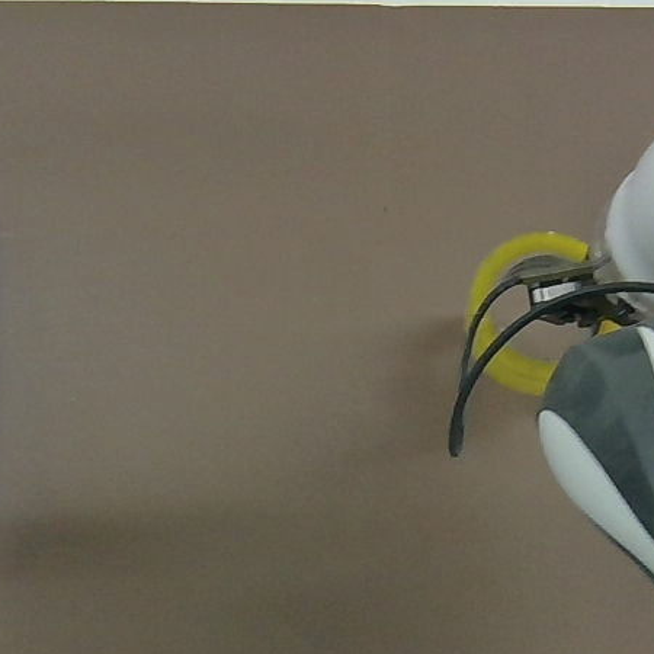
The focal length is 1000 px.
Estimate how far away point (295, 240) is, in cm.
88.1
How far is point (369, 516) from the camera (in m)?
0.85
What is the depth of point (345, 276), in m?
0.88
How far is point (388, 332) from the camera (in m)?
0.87
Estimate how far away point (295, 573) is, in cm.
84.3
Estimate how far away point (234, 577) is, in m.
0.84
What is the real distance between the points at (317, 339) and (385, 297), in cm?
7.1
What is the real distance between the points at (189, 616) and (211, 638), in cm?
2.6
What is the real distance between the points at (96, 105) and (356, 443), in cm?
38.2
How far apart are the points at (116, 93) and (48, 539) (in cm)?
39.9
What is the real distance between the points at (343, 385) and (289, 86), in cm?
27.4
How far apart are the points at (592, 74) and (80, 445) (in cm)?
55.7
